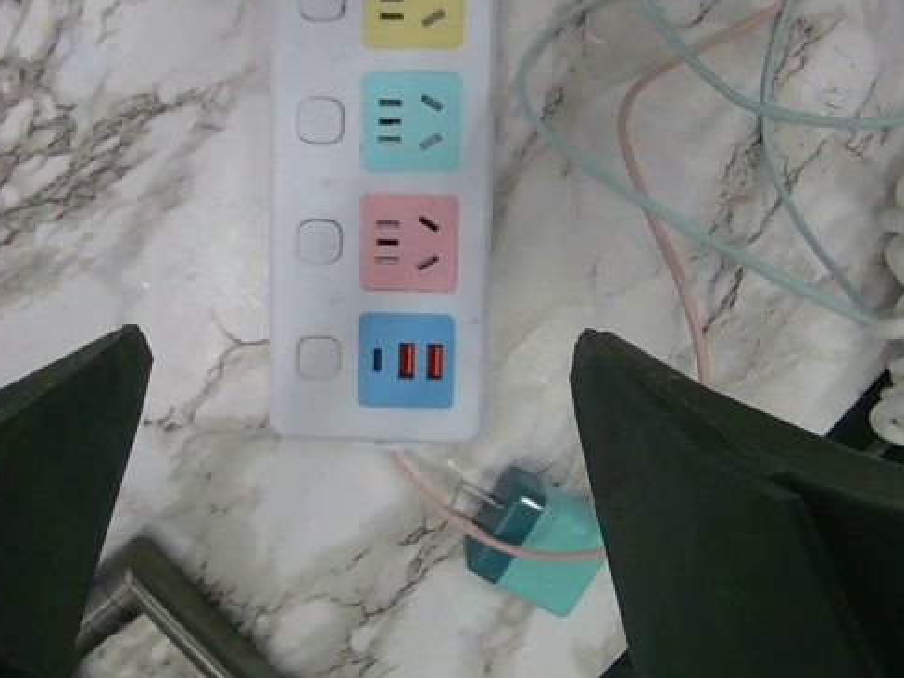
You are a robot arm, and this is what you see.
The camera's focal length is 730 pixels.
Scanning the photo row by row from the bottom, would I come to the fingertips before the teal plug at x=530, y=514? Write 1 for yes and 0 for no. 0
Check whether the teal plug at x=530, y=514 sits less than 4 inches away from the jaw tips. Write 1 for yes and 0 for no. 0
